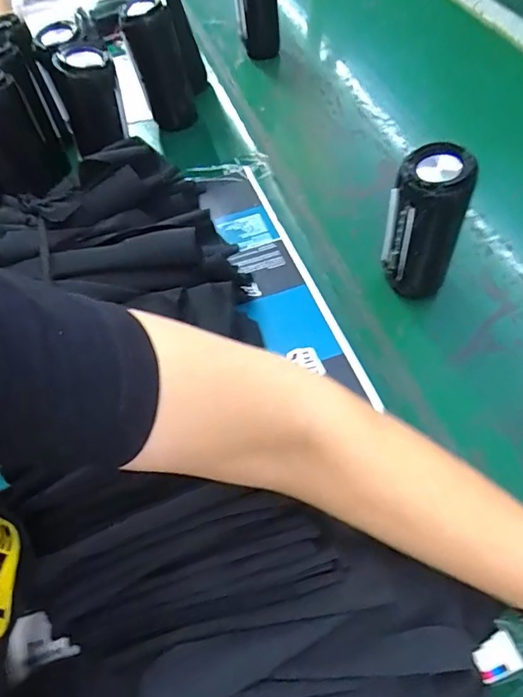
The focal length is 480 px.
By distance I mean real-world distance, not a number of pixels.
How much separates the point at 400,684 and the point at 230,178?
1.707 ft

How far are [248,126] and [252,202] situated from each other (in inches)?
6.79

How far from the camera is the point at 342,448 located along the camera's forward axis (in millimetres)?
249

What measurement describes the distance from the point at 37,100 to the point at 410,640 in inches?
24.54

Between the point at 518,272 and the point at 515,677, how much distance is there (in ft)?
1.19

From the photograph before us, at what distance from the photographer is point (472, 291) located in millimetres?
485

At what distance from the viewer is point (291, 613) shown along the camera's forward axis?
10.90 inches

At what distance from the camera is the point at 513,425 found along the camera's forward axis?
0.41m

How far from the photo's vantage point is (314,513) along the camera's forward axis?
29.5cm

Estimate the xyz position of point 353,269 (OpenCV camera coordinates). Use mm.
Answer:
(99, -86, 518)

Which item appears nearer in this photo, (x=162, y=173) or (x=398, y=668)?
(x=398, y=668)

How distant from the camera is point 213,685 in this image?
260 millimetres

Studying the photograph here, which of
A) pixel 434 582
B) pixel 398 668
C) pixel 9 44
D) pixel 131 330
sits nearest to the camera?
pixel 131 330

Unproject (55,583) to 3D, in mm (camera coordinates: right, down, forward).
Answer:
(-118, 134, 274)

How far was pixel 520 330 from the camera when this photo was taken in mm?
459

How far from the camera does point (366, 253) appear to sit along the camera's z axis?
53.8 cm

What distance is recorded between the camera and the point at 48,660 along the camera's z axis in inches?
12.55

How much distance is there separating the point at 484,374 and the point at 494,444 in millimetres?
64

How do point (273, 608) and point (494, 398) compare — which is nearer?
point (273, 608)

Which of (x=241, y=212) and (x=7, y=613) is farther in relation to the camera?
(x=241, y=212)

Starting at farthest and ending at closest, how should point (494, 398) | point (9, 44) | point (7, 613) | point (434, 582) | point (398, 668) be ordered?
point (9, 44) → point (494, 398) → point (434, 582) → point (398, 668) → point (7, 613)

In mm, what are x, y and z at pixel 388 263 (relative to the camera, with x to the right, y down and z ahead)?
(124, -83, 469)

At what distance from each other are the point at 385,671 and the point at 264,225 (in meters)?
0.43
